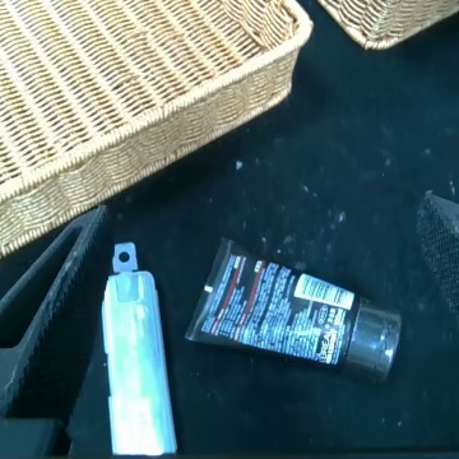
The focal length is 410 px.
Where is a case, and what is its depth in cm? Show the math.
Location: (138, 370)
Edges: (106, 353), (164, 346)
Apparent span = sqrt((164 - 106)^2 + (353 - 346)^2) = 58 px
True span: about 3.7 cm
Depth = focal length * true span / apparent span = 410 * 3.7 / 58 = 26.2 cm
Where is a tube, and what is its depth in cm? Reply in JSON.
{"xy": [286, 318], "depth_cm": 25.9}
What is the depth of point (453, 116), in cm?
36.7
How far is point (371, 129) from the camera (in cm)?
35.5
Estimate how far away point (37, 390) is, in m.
0.075
